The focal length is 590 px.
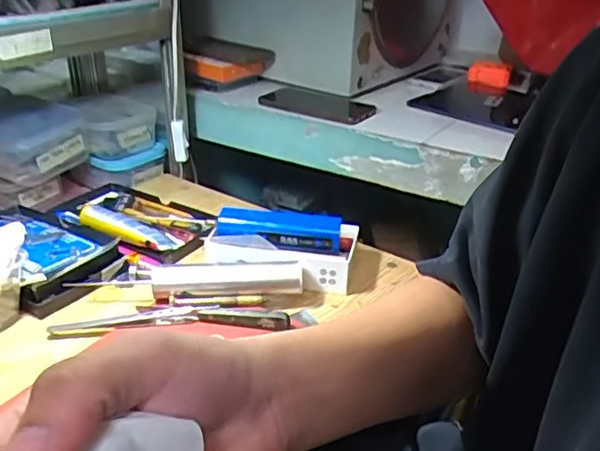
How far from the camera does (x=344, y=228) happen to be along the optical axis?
24.97 inches

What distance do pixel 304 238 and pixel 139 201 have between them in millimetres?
259

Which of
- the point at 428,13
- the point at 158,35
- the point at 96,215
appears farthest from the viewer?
the point at 428,13

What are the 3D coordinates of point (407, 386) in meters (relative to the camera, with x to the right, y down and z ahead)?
(0.061, 0.092, 0.333)

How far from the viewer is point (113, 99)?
890 mm

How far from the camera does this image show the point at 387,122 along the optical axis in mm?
824

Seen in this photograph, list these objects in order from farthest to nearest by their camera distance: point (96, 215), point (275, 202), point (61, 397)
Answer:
point (275, 202) > point (96, 215) > point (61, 397)

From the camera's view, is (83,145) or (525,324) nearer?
(525,324)

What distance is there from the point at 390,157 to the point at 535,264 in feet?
1.54

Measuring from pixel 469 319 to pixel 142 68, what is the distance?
91.3cm

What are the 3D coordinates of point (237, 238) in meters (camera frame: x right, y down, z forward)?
(-0.065, 0.014, 0.614)

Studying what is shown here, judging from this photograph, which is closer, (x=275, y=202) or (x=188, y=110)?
(x=188, y=110)

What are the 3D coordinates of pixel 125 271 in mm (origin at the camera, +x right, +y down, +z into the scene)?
(-185, 48, 619)

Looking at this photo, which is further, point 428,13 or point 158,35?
point 428,13

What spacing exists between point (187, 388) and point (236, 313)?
33.6 cm

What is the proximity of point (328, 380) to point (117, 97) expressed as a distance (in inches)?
29.03

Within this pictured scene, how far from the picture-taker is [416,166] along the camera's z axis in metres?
0.76

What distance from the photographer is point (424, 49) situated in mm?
1041

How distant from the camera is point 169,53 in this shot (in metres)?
0.77

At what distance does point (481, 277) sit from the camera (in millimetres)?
366

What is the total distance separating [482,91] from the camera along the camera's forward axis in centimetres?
98.5

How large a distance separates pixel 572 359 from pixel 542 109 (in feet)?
0.45

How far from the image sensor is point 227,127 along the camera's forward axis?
0.89 metres
